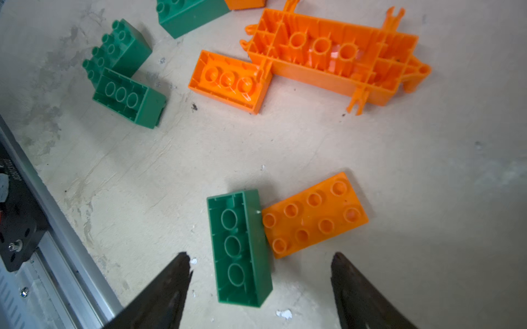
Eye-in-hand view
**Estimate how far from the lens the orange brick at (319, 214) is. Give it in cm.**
11.9

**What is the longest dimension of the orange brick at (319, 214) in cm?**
6.3

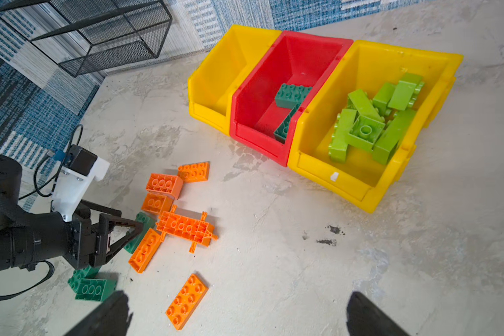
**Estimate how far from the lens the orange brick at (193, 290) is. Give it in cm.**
31.9

